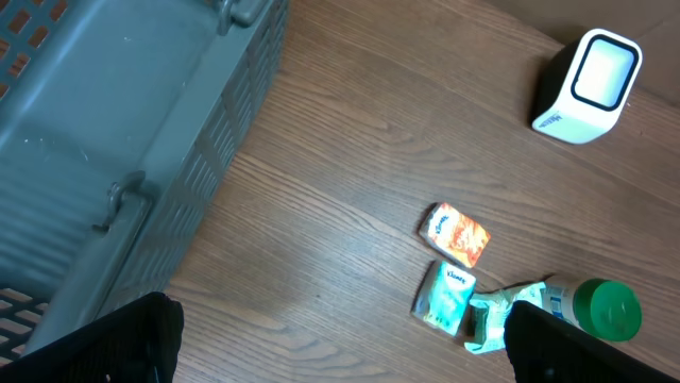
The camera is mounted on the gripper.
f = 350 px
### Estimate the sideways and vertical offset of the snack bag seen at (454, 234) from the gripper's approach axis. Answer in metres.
0.138 to the right and 0.160 down

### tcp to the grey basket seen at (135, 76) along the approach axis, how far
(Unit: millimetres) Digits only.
341

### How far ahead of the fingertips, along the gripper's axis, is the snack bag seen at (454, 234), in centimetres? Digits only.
28.6

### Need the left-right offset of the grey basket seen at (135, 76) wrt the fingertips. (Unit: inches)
9.4 to the left

